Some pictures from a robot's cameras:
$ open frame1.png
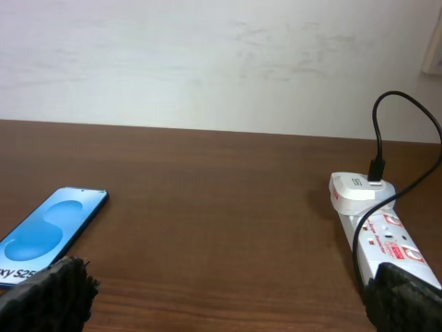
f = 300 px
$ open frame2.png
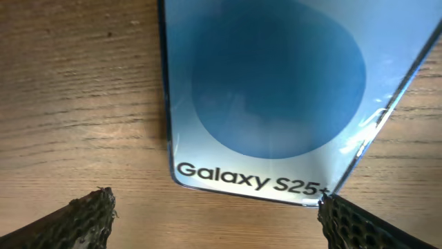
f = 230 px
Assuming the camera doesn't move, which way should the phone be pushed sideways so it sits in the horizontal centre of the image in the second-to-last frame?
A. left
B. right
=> B
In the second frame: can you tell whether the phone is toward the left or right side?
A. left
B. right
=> B
